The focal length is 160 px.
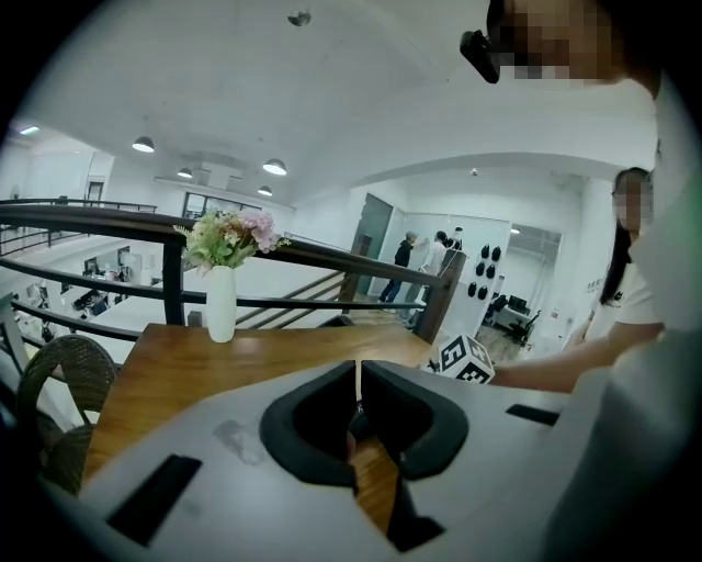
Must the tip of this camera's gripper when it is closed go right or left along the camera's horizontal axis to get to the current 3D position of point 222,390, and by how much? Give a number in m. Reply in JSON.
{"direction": "left", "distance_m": 0.269}

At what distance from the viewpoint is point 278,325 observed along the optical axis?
1.944 m

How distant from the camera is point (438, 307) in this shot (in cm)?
130.7

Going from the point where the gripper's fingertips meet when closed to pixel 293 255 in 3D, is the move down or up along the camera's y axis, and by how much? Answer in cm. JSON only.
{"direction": "up", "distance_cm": 13.8}

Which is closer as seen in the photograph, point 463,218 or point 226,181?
point 463,218

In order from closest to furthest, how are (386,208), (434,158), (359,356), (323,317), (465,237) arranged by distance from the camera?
(359,356)
(434,158)
(323,317)
(465,237)
(386,208)

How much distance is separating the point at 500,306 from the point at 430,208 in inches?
140.94

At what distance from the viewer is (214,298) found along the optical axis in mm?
322

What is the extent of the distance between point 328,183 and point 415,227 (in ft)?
7.178

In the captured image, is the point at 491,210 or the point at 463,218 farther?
the point at 463,218

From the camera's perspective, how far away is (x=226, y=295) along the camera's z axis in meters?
0.340

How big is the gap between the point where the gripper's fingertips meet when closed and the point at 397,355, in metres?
0.512

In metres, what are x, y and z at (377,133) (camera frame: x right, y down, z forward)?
(0.348, -2.200, 1.990)

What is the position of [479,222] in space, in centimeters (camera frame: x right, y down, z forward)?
(231.6, -107.5, 255.3)

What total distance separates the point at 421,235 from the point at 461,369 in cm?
380.3

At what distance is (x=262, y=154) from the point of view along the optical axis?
3451 millimetres

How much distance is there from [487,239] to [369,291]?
2.805 metres

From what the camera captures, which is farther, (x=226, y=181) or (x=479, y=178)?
(x=226, y=181)

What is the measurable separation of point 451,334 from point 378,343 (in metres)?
2.924

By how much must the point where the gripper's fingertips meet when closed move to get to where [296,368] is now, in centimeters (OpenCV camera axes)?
(-15.3, 16.7, 26.4)

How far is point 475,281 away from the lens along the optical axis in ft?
8.424

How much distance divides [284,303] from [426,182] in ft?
13.730

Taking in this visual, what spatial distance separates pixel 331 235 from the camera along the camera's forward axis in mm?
3498

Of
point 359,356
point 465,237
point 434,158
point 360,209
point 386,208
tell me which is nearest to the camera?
point 359,356

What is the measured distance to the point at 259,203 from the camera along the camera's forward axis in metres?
5.422

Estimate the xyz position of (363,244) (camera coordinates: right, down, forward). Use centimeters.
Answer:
(12.7, -50.7, 229.6)

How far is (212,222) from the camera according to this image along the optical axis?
10.34 inches
